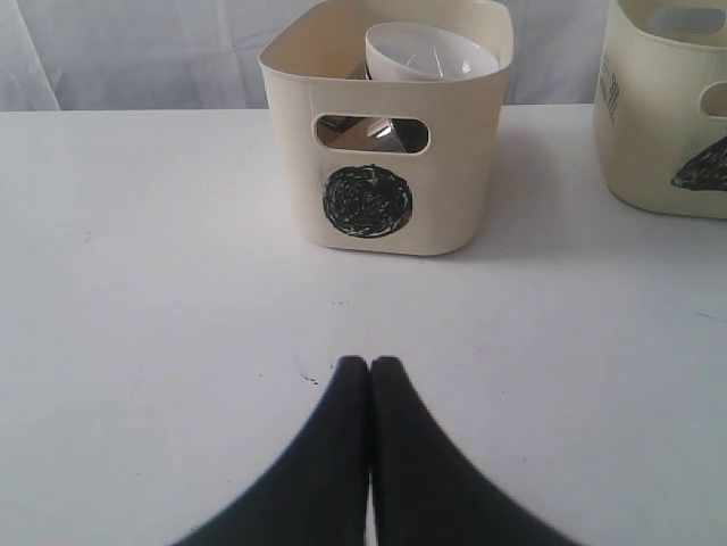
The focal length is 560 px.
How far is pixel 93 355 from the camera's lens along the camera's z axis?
0.36 m

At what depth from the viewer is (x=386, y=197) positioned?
401 millimetres

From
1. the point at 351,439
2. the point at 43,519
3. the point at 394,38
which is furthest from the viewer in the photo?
the point at 394,38

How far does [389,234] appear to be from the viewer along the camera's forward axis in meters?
0.42

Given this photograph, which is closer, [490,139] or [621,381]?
[621,381]

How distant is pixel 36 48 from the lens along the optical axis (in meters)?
0.73

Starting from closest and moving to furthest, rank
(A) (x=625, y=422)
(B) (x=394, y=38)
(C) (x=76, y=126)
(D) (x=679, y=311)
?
(A) (x=625, y=422) < (D) (x=679, y=311) < (B) (x=394, y=38) < (C) (x=76, y=126)

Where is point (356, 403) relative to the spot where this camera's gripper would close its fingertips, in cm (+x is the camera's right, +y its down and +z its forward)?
(-0.3, -0.6, -2.6)

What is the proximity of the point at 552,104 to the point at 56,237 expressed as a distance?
61.8 cm

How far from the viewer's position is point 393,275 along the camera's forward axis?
422 millimetres

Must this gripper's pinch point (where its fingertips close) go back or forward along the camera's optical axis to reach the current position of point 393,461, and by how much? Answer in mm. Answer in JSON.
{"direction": "back", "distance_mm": 42}

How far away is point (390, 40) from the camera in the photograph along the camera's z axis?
1.567 ft

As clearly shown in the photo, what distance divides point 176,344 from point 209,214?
0.545ft

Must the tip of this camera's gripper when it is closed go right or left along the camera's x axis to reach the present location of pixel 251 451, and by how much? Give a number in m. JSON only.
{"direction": "left", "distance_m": 0.059}

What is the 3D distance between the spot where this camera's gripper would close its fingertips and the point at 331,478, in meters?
0.05

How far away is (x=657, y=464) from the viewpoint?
285 millimetres

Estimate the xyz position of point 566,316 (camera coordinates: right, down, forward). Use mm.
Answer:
(138, 47, 380)

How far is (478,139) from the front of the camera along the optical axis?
38.0 centimetres

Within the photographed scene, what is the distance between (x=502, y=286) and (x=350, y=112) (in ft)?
0.55

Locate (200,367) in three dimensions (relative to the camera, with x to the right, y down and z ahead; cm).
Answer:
(-9.9, 7.4, 34.7)

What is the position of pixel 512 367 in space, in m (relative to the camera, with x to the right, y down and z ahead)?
(0.092, 0.073, 0.342)

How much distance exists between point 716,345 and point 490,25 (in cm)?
31.5

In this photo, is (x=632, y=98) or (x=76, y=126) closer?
(x=632, y=98)

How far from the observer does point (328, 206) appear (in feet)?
1.36

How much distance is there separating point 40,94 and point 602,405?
788mm

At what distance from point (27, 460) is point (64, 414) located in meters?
0.03

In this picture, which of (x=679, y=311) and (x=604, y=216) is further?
(x=604, y=216)
